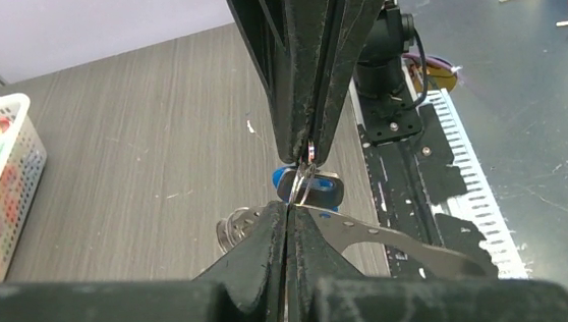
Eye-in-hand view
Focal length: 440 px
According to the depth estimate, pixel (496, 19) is 0.650m from the camera.
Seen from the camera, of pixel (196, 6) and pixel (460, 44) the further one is pixel (196, 6).
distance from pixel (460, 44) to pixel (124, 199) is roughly 0.537m
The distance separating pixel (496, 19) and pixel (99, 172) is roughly 0.646m.
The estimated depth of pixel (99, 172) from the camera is 0.680m.
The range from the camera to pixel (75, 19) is 0.844m.
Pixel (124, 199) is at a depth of 0.631m.
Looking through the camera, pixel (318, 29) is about 0.130m away.
